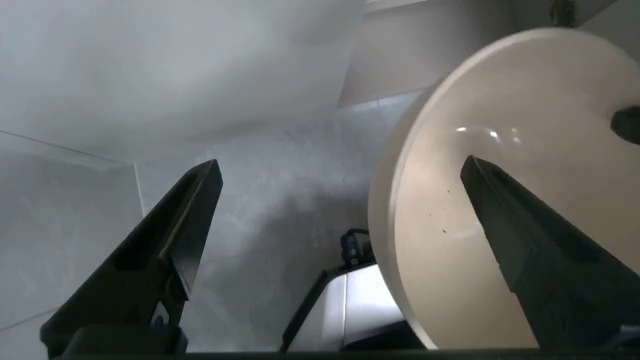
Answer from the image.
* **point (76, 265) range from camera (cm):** 45.8
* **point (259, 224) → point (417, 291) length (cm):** 56.9
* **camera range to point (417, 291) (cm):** 14.5
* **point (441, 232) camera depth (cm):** 16.5
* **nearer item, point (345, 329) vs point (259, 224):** point (345, 329)
